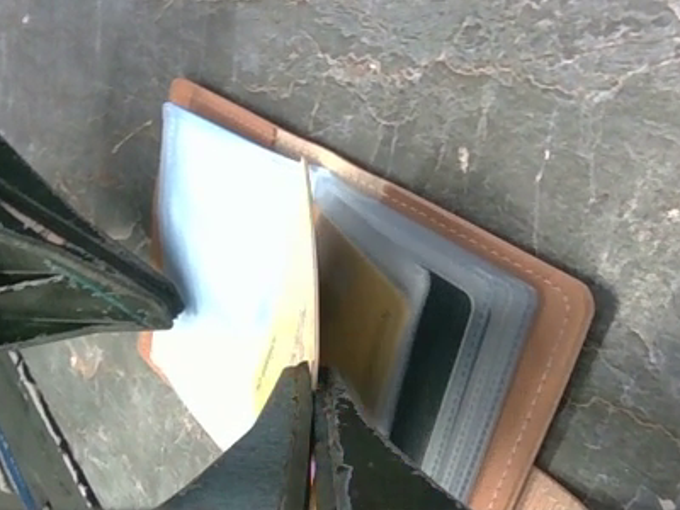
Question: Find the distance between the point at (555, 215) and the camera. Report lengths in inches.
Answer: About 5.7 in.

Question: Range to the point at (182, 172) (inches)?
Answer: About 9.2 in.

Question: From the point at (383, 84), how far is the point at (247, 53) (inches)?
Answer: About 2.3 in.

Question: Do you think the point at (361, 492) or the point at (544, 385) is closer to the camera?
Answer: The point at (361, 492).

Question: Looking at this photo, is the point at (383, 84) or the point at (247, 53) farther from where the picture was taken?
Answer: The point at (247, 53).

